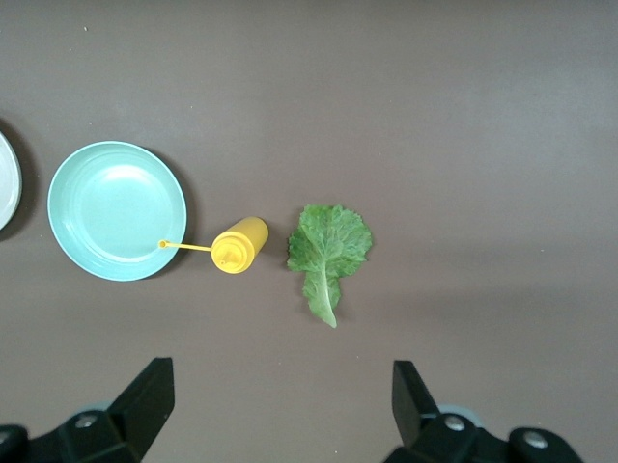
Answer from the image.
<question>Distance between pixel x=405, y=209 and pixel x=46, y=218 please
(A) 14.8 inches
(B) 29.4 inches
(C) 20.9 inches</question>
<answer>C</answer>
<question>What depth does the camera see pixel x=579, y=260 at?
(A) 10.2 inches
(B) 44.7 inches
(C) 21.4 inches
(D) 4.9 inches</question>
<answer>C</answer>
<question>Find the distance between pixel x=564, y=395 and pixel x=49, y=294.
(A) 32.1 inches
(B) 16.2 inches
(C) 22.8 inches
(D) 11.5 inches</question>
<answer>A</answer>
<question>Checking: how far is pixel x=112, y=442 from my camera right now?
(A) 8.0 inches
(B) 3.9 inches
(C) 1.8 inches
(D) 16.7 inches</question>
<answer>B</answer>
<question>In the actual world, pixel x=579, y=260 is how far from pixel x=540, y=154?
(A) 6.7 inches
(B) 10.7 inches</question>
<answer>A</answer>
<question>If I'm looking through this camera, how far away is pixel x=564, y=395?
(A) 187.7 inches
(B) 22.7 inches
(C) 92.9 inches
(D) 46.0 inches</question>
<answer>B</answer>
